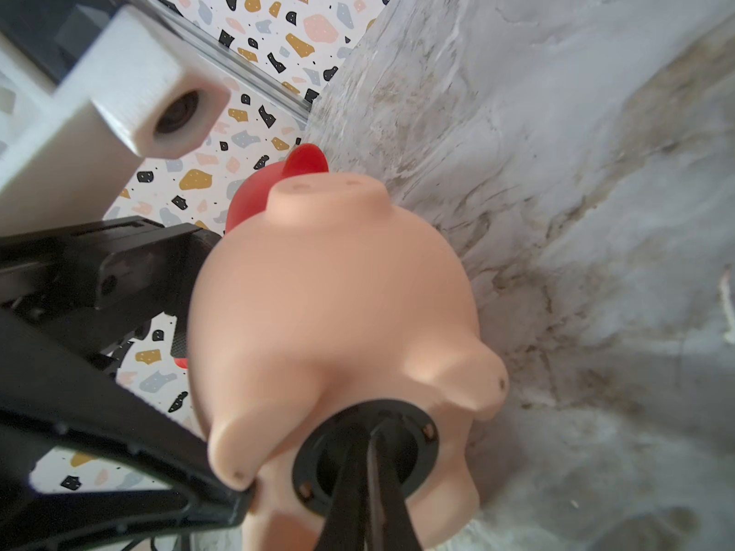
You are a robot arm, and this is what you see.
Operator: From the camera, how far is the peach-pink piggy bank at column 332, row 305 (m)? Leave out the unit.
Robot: 0.078
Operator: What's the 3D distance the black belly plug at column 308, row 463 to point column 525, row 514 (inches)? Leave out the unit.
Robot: 2.9
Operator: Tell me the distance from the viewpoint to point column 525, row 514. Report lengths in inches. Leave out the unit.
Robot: 4.0
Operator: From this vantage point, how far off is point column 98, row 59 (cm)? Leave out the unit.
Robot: 8.0
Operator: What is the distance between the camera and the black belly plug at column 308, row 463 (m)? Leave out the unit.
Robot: 0.082
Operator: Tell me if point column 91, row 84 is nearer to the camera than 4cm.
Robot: No.
